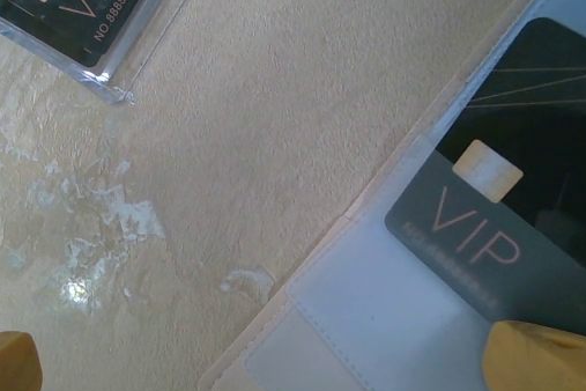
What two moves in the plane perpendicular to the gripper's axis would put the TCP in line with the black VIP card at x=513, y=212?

right: 0.056 m, then up: 0.023 m

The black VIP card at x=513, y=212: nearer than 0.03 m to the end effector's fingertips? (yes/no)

no

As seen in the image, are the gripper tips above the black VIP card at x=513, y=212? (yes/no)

no

